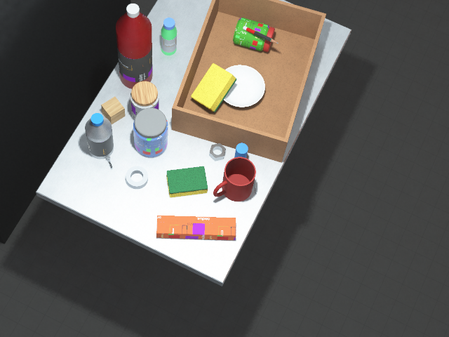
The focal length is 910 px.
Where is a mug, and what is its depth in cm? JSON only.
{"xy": [237, 180], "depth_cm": 232.2}
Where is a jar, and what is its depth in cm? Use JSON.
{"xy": [250, 38], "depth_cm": 242.9}
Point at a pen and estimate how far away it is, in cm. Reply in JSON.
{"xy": [259, 34], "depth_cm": 239.1}
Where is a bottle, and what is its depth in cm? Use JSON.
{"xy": [168, 37], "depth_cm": 238.4}
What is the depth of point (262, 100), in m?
2.423
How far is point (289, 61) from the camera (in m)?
2.479
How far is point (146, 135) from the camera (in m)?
2.228
